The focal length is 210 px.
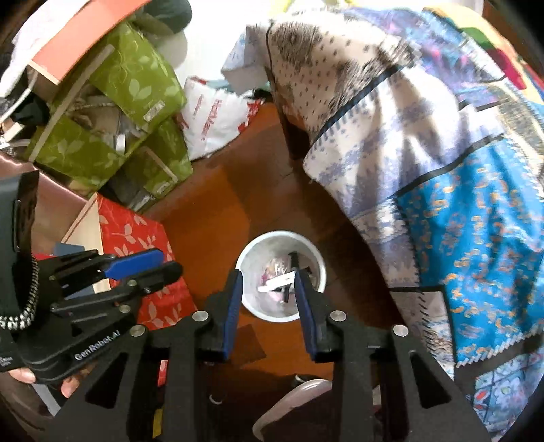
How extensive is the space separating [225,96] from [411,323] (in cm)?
79.2

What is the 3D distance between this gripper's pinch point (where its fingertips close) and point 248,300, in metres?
0.32

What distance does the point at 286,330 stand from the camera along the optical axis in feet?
1.77

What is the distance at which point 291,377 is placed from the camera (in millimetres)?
492

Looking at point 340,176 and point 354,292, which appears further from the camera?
point 354,292

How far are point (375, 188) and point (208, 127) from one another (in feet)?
2.15

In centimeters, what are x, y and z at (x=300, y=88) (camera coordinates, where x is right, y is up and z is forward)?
(5.2, 20.0, 25.9)

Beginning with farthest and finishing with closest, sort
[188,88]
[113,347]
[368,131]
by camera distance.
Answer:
[188,88] > [368,131] > [113,347]

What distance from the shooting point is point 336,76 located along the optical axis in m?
0.18

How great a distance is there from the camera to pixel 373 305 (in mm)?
499

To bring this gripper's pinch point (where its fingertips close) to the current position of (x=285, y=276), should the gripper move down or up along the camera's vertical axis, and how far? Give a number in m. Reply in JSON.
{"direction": "down", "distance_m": 0.099}

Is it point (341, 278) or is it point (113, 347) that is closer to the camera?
point (113, 347)

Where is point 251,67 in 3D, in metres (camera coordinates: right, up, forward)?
(-0.028, 0.320, 0.340)

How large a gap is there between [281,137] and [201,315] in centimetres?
74.5

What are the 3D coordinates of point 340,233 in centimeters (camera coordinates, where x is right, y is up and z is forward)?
(21.8, -2.3, 58.3)

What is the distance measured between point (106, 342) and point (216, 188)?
2.273 feet

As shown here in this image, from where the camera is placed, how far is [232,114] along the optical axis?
683 millimetres

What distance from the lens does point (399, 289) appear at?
0.739ft

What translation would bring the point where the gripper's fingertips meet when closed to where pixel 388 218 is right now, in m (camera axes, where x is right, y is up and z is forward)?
(0.142, 0.045, 0.085)

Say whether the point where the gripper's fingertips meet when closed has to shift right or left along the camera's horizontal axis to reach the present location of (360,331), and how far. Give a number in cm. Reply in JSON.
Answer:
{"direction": "right", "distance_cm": 3.5}

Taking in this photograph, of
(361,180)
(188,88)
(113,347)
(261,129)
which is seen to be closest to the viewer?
(113,347)

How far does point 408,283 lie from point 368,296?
13.71 inches

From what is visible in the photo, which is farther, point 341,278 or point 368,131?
point 341,278

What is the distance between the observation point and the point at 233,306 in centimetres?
9.2

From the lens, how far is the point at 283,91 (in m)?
0.32

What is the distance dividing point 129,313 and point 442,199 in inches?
10.45

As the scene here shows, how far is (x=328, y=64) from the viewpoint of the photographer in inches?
6.85
